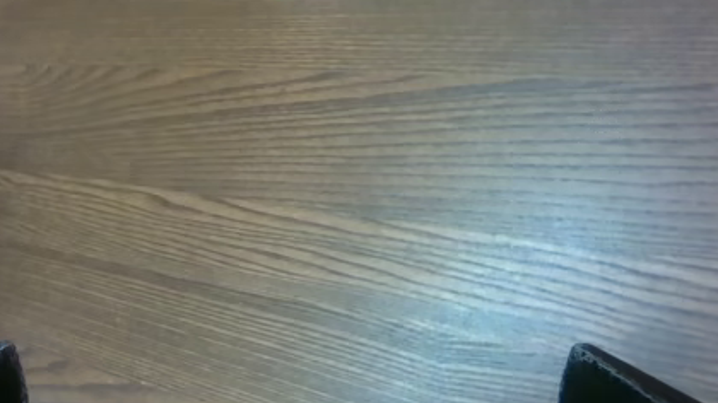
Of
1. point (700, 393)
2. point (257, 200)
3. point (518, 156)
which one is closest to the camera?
point (700, 393)

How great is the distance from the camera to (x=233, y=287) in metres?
0.445

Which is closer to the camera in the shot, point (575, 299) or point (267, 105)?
point (575, 299)

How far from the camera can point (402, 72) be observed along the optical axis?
45.2cm

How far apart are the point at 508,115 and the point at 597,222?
96 mm

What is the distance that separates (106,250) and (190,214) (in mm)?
91

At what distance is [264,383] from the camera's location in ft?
1.380

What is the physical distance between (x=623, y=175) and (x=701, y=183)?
0.044 meters

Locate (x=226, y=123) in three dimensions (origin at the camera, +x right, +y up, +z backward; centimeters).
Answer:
(-11.9, 7.0, -48.4)

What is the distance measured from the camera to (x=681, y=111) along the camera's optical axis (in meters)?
0.392

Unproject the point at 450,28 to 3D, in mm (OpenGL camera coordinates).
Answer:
(72, 140, -450)

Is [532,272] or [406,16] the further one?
[406,16]

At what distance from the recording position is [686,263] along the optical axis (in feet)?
1.219

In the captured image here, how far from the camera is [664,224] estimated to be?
38.0cm

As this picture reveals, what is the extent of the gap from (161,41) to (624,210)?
0.429 metres

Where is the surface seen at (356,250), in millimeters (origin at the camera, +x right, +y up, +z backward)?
(-3, -37, -427)

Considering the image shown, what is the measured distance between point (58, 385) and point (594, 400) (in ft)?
1.632

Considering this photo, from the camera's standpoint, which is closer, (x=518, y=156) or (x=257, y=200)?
(x=518, y=156)

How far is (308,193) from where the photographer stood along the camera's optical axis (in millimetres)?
447

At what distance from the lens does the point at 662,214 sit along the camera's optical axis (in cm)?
38.1

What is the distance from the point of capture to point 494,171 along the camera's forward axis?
1.360 ft

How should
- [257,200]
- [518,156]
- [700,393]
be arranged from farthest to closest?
1. [257,200]
2. [518,156]
3. [700,393]

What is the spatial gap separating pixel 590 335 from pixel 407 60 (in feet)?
0.783
